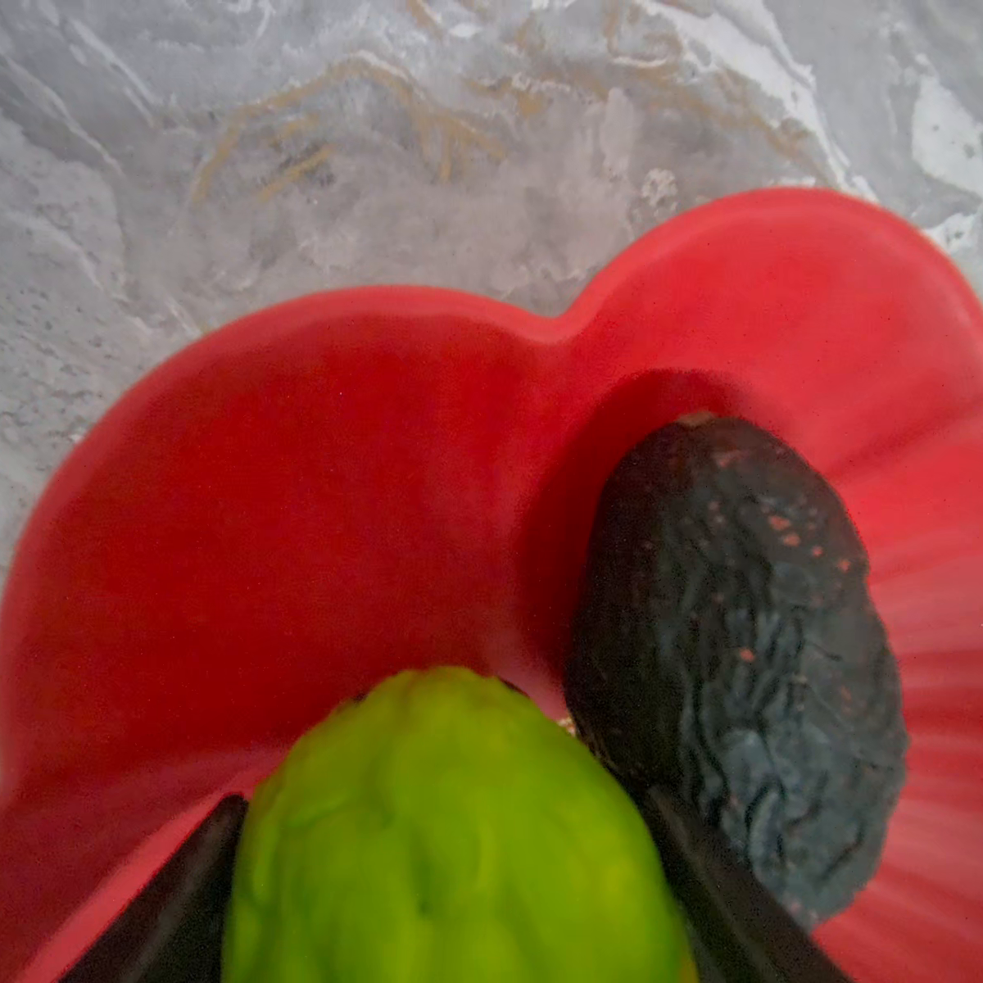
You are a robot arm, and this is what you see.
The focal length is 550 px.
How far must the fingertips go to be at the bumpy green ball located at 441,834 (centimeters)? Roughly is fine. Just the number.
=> 3
